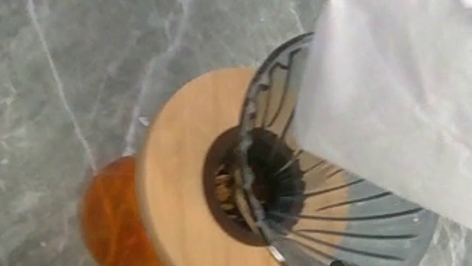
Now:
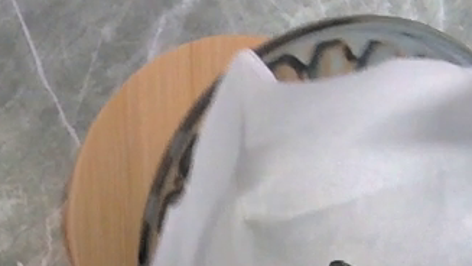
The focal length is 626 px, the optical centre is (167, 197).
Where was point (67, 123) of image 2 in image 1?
[81, 136]
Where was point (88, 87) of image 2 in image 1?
[97, 110]
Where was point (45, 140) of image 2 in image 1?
[64, 148]
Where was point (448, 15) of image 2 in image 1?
hidden
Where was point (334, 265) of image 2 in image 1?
on the gripper
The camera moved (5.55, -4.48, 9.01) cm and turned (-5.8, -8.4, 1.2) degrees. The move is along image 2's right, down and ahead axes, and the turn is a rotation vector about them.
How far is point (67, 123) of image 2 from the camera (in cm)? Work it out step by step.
Match in image 1: (81, 136)
Lens distortion: small
With the camera's turn undone = (81, 136) rotated by (5.8, 8.4, -1.2) degrees = (171, 73)
Disparity in x = 171 - 67 = 104 px
Pixels from centre = 171 - 167 = 4 px
Depth = (focal length * move right - pixels from centre * move ahead) / disparity = (626 * 5.55 - 4 * 9.01) / 104 = (3474.3 - 36.04) / 104 = 3438.26 / 104 = 33.1 cm
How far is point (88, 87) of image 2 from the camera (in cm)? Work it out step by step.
Match in image 1: (97, 110)
Lens distortion: small
With the camera's turn undone = (97, 110) rotated by (5.8, 8.4, -1.2) degrees = (186, 45)
Disparity in x = 186 - 88 = 98 px
Pixels from centre = 186 - 167 = 19 px
Depth = (focal length * move right - pixels from centre * move ahead) / disparity = (626 * 5.55 - 19 * 9.01) / 98 = (3474.3 - 171.19) / 98 = 3303.11 / 98 = 33.7 cm
